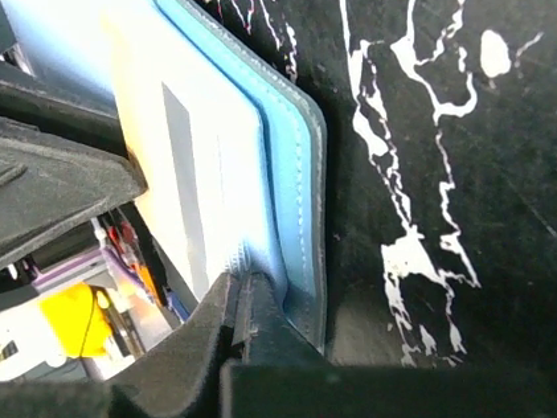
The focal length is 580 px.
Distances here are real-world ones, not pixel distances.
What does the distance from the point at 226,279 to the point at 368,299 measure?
3.7 centimetres

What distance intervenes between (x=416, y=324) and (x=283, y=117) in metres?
0.042

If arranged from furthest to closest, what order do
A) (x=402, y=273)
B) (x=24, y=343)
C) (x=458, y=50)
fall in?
1. (x=24, y=343)
2. (x=402, y=273)
3. (x=458, y=50)

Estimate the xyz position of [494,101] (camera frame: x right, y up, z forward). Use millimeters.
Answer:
(23, 12, 63)

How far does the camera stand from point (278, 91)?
0.318 ft

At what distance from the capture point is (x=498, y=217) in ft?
0.229

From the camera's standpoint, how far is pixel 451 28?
63 mm

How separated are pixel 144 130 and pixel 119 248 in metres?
0.294

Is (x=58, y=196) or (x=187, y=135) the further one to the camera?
(x=58, y=196)

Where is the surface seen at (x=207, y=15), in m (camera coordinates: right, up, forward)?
(-0.014, 0.039, 0.115)

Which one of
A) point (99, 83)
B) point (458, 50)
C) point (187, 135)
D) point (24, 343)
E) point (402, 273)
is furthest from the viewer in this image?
point (24, 343)

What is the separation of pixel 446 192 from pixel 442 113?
0.037 feet

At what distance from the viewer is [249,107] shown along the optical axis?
100mm

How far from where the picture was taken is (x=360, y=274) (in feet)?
0.357

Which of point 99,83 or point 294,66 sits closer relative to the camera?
point 294,66

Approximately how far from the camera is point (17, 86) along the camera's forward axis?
0.175 metres

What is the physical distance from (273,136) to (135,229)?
0.826ft

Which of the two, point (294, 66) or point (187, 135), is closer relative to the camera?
point (294, 66)

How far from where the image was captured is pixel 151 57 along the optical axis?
12.7 cm

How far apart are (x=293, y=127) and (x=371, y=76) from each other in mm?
19

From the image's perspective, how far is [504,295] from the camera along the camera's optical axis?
2.96 inches

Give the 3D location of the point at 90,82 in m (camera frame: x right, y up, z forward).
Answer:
(-0.059, 0.040, 0.179)

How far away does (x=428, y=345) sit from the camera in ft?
0.323
